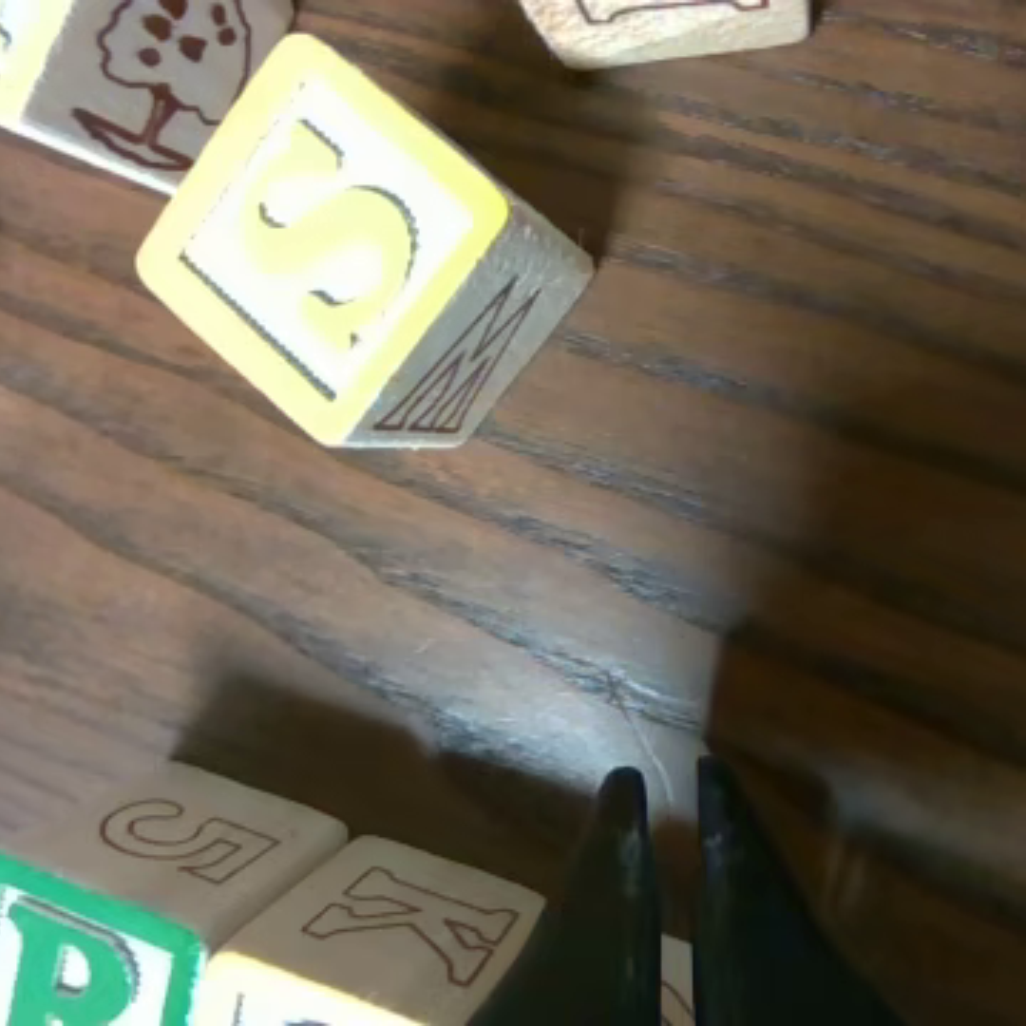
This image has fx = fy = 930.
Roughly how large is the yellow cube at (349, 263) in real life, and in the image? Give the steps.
Physical span: about 4.0 cm
Edge pixels: (206, 150), (506, 387)
Apparent span = sqrt((506 - 206)^2 + (387 - 150)^2) = 382 px
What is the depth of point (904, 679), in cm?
10.8
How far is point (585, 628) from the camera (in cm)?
11.6
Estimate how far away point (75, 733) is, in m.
0.133
